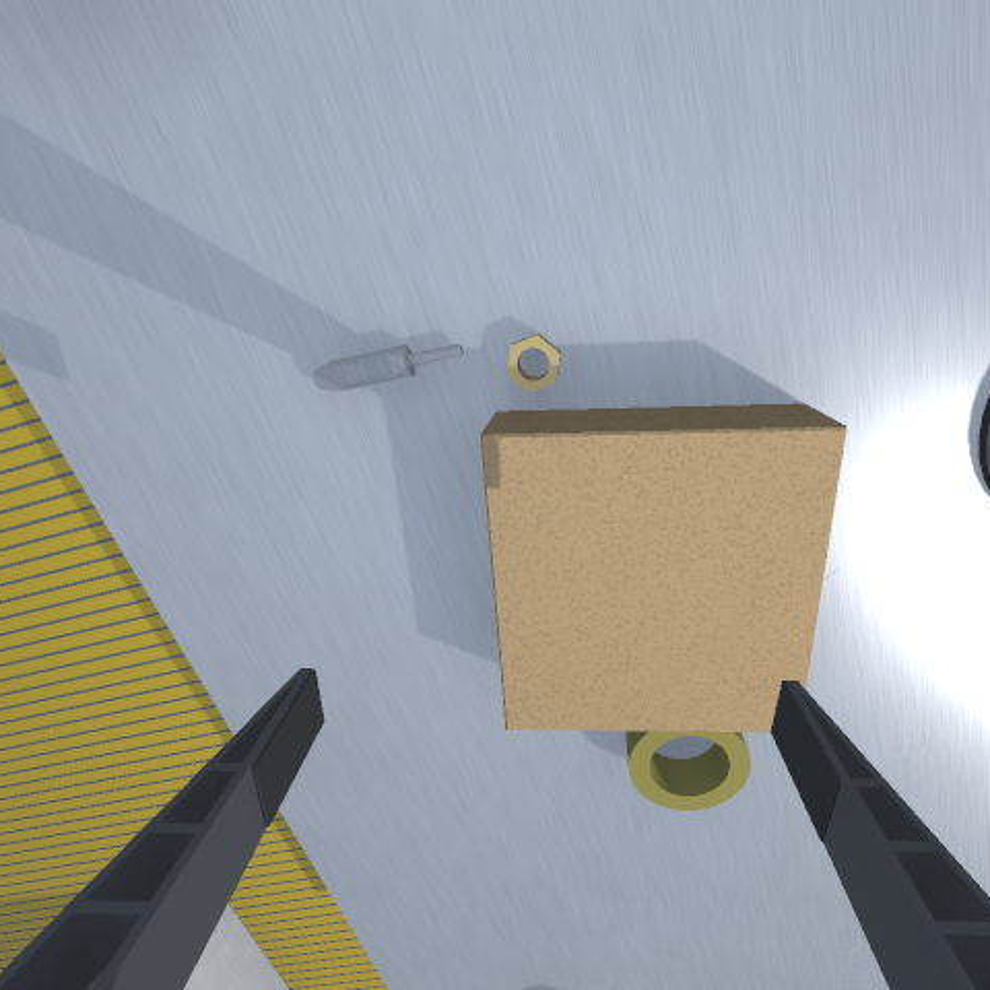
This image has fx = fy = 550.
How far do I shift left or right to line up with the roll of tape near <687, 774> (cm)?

5.8 cm right.

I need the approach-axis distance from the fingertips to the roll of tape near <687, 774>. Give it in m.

0.081 m.

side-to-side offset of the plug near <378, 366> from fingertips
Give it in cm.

5.6 cm left.

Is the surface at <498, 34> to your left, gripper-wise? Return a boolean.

True

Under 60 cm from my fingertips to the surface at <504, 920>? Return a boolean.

True

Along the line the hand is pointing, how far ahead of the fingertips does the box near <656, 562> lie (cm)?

5.9 cm.

